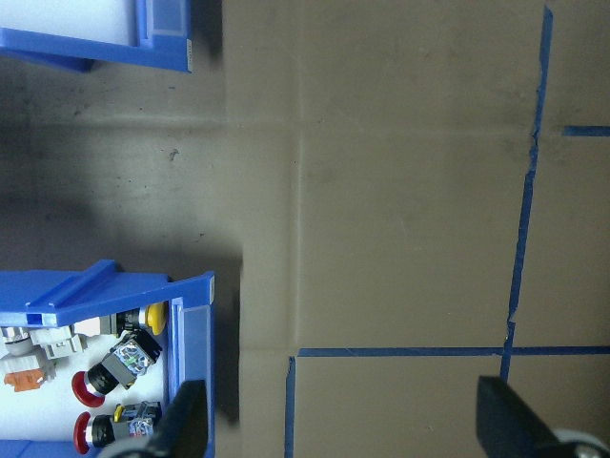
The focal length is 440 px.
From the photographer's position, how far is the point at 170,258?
446 mm

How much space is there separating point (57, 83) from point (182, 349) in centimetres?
27.1

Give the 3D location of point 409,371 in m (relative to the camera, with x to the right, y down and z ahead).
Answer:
(0.111, 0.158, 0.486)

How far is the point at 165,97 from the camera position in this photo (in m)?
0.414

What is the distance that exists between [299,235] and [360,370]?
16.7 centimetres

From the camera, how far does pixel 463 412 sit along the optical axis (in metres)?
0.501

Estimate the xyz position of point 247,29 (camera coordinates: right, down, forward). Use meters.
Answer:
(-0.056, -0.183, 0.404)

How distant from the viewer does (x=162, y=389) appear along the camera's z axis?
0.450 metres

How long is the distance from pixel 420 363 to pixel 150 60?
0.398 metres

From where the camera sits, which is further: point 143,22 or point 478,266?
point 478,266

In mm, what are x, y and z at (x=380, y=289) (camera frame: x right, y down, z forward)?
(76, 65, 464)

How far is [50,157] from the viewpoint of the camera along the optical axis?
1.379 feet

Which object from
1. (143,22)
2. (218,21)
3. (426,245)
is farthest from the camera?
(426,245)

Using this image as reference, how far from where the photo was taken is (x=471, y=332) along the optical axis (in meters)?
0.480

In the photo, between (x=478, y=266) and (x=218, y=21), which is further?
(x=478, y=266)

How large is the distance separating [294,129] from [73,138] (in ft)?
0.686

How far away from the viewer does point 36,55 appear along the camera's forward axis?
0.341 metres

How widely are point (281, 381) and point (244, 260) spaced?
143 mm

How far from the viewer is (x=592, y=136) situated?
1.445 ft

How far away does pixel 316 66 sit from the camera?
1.358ft

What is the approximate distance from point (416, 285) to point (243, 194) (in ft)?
0.667

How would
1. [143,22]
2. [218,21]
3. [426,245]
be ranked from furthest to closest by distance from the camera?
[426,245] > [218,21] > [143,22]
